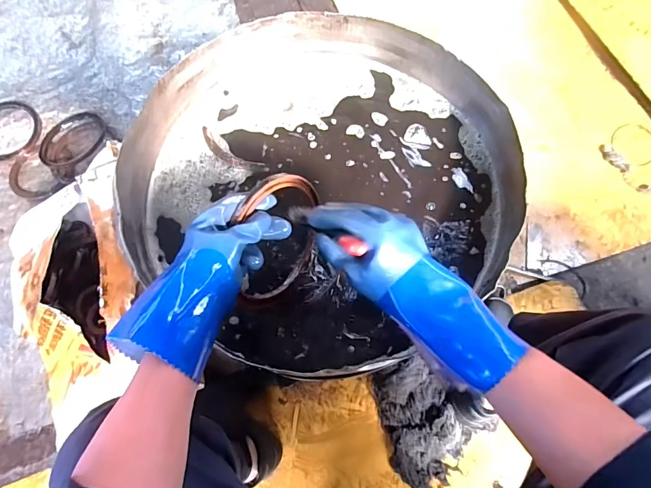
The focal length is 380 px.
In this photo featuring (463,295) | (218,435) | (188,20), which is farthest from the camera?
(188,20)

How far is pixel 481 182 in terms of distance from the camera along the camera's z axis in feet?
2.023

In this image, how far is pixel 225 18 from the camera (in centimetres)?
103.9

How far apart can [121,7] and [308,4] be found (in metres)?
0.517

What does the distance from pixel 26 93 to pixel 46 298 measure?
1.996ft

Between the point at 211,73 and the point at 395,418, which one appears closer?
the point at 211,73

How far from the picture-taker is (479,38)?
1.159 meters

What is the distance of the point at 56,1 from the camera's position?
1032mm

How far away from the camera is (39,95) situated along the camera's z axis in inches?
37.46

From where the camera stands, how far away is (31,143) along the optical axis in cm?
90.4

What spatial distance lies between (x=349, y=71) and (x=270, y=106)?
15.6 cm

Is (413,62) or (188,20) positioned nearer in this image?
(413,62)

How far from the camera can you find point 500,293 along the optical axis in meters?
0.874

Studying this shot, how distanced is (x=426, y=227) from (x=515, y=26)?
92.3 cm

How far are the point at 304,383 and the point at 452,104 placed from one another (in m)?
0.604

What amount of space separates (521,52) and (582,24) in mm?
167

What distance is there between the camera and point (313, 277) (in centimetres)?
56.0

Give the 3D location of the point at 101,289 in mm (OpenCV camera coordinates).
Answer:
(-337, 68, 568)

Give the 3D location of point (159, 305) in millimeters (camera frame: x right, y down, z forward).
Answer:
(-144, 54, 330)

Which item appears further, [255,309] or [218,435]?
[255,309]

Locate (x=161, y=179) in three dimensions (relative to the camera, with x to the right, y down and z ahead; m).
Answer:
(-0.259, -0.103, 0.595)

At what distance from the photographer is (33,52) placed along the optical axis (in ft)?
3.255

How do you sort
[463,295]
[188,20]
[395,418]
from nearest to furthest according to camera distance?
[463,295]
[395,418]
[188,20]
